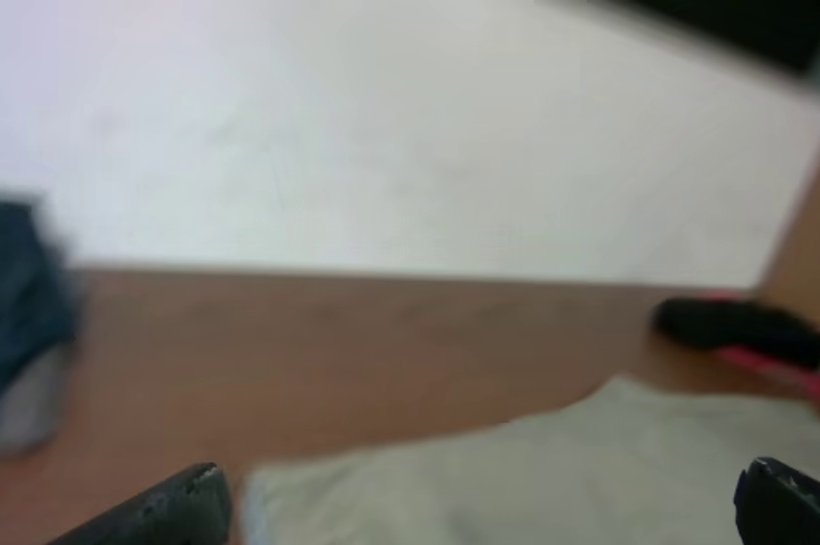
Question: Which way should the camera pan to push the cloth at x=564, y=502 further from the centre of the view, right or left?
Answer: left

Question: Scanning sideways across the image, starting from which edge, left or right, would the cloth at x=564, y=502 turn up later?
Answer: left

